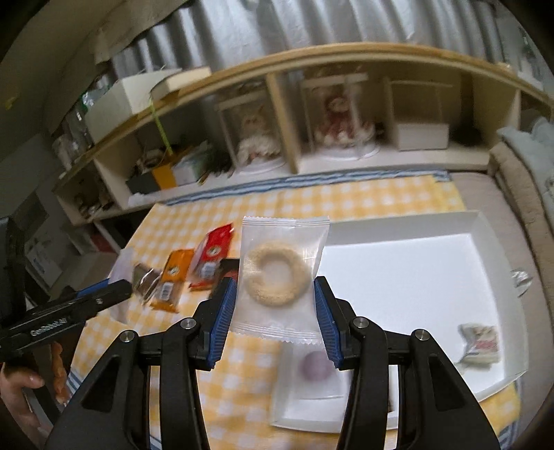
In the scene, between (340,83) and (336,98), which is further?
(336,98)

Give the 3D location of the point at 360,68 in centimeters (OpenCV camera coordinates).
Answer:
(20.2, -36.7, 36.3)

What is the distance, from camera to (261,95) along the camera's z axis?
1.426ft

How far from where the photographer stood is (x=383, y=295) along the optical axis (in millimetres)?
242

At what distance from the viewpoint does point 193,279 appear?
0.330 metres

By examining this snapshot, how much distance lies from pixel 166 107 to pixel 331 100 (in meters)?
0.421

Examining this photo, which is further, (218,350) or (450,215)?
(450,215)

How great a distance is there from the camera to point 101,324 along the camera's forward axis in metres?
0.288

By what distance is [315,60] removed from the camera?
31.1cm

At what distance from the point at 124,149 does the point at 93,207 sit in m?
0.431

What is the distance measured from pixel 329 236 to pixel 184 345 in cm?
27.8

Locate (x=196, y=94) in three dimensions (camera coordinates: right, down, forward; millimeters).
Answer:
(-173, -296, 390)

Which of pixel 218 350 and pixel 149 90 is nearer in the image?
pixel 218 350

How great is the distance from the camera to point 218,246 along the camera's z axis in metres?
0.352

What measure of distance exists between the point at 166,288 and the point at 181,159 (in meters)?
0.501

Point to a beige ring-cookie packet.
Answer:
[281, 273]

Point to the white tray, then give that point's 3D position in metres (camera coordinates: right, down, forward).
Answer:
(398, 270), at (0.175, 0.062, 0.259)

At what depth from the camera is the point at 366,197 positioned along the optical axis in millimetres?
367

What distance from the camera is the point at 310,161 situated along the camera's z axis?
52.5 cm
